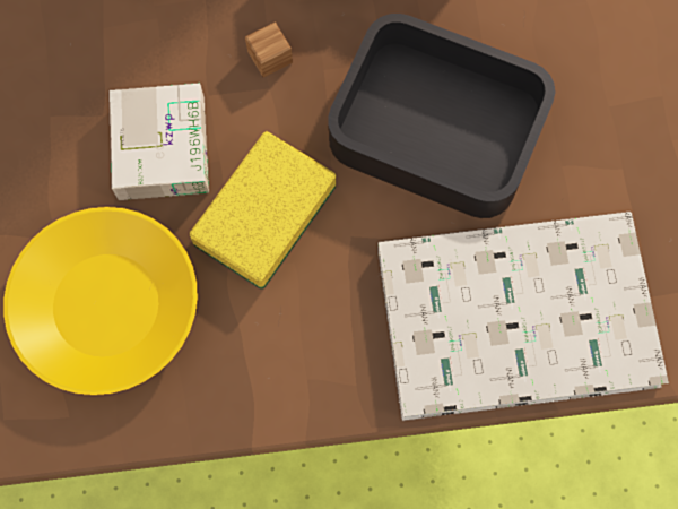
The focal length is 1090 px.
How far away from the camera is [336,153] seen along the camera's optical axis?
847mm

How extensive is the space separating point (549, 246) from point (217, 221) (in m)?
0.25

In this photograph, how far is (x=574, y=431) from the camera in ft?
5.26

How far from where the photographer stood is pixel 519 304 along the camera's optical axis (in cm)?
80.2

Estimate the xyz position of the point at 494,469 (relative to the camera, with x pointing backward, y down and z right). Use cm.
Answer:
(-158.8, 31.4, 22.7)

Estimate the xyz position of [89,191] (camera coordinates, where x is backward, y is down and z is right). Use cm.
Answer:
(-85.1, -4.9, -19.5)

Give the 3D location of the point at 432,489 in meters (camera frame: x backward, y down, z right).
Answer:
(-1.580, 0.340, 0.135)

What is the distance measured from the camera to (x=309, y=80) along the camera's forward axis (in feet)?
2.88

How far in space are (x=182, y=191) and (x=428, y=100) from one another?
0.21m

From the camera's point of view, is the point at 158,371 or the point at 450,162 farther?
the point at 450,162

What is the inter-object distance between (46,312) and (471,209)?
33.0 cm

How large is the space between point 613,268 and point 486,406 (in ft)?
0.46

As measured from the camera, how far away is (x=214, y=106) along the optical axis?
0.87 m

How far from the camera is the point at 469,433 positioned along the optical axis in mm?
1604

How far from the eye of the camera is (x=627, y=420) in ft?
5.28

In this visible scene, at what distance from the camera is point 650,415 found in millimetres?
1610

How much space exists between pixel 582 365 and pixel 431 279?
12.6cm

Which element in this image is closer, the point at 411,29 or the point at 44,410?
the point at 44,410

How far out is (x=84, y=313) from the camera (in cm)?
81.8

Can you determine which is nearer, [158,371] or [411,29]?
[158,371]

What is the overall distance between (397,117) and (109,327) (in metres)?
0.28
